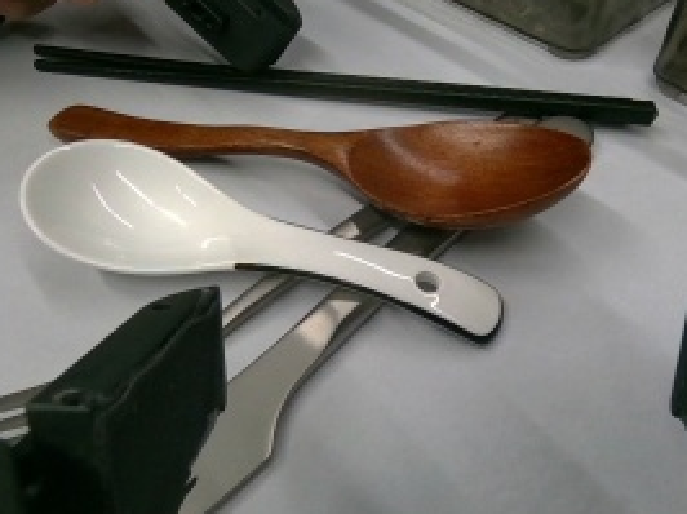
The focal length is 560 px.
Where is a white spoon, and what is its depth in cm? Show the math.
Position in the image: (125, 210)
Endpoints: (27, 175), (495, 331)
Size in pixels = √((495 - 27)² + (331 - 175)²) = 493 px
Actual size ≈ 13.4 cm
Depth = focal length · actual size / size in pixels = 560 · 13.4 / 493 = 15.2 cm
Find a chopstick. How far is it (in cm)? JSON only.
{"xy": [618, 112], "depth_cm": 18.1}
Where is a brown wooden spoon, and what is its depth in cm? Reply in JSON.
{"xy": [455, 174], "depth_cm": 14.9}
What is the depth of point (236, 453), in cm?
12.4
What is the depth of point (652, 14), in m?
0.23
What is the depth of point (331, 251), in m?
0.14
